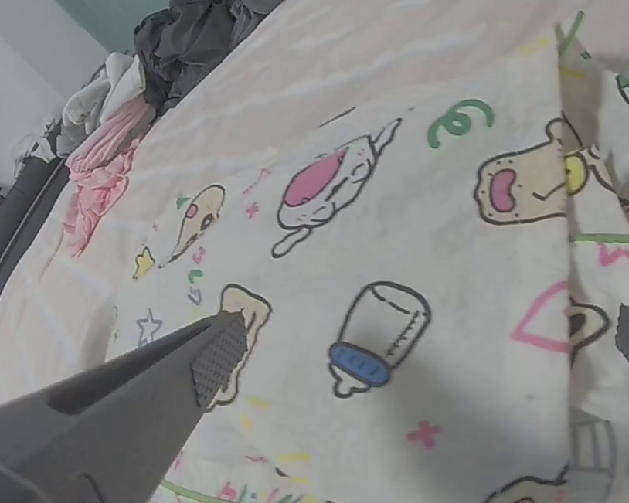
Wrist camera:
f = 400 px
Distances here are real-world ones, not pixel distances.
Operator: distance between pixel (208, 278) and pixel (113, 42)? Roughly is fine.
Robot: 2784 mm
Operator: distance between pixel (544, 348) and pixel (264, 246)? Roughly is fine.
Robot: 104 mm
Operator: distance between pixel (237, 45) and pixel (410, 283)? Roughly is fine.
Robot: 637 mm
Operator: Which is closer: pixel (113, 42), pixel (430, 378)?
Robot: pixel (430, 378)
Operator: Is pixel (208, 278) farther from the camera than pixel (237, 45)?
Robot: no
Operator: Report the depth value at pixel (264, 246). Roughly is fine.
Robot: 158 mm
